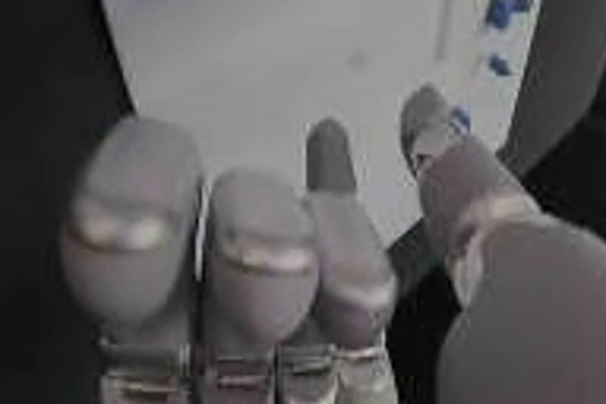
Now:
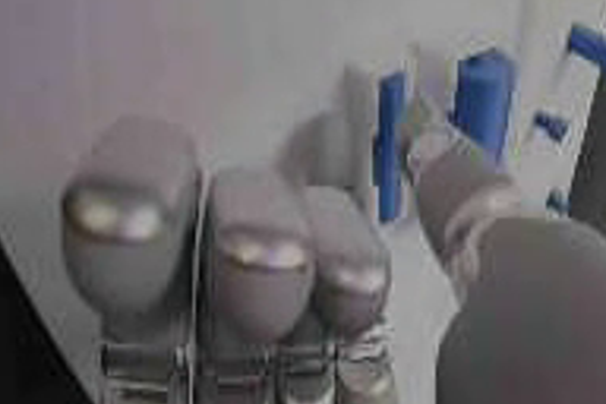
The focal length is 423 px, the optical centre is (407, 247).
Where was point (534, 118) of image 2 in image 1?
out of view
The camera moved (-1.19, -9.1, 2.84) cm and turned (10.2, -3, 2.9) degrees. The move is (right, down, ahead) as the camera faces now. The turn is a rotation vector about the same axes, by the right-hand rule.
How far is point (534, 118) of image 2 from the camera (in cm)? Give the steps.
Same point in image 1: out of view, so can't triangulate
Depth ≈ 24.8 cm
